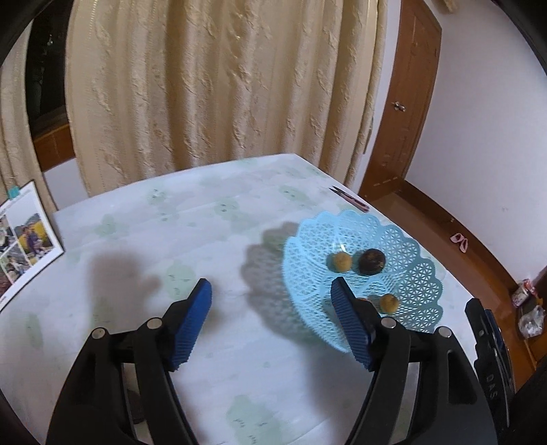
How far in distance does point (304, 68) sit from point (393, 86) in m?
0.94

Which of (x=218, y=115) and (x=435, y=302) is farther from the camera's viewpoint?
(x=218, y=115)

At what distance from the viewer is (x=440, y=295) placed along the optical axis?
0.19 m

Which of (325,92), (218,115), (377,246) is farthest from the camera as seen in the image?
(325,92)

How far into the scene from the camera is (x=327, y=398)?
15.2cm

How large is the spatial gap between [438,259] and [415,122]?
4.220ft

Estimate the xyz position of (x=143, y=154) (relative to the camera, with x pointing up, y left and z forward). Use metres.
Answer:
(0.188, 0.338, 0.460)

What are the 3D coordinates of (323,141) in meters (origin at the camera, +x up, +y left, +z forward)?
(0.386, -0.240, 0.889)

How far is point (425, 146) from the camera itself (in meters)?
1.72

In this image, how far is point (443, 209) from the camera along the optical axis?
5.695 feet

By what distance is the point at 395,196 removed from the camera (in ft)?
6.89

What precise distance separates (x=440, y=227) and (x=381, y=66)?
1919 millimetres

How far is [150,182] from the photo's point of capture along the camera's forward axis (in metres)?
0.37

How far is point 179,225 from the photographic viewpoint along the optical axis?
31.5 centimetres

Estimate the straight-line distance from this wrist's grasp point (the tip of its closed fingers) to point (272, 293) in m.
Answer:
0.12

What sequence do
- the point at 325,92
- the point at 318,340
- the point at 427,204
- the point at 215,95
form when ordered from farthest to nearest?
the point at 427,204
the point at 325,92
the point at 215,95
the point at 318,340

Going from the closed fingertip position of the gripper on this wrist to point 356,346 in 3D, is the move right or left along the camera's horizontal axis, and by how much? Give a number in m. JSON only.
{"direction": "right", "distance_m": 0.035}

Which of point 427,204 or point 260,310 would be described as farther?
point 427,204

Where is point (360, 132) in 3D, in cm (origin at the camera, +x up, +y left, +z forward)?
(44.4, -42.2, 86.4)

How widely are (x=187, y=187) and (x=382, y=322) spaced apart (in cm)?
40.5

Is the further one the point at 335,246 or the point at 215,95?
the point at 215,95

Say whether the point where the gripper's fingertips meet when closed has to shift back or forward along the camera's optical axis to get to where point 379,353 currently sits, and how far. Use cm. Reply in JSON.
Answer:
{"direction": "back", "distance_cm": 7.2}

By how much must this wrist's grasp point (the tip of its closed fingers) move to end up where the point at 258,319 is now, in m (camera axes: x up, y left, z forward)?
(-0.069, 0.014, 0.087)

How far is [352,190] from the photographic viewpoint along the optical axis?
150.4 centimetres

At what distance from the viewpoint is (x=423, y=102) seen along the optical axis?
136.2cm

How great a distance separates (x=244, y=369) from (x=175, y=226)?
23.6 cm

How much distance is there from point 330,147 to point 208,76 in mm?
604
